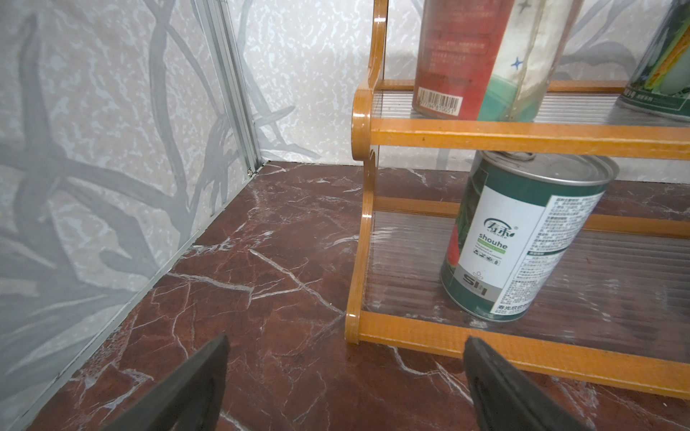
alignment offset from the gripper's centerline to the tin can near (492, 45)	3 in to the right / 4 in up.
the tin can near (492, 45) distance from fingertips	6 in.
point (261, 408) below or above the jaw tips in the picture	Below.
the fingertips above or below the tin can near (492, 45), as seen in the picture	Below.
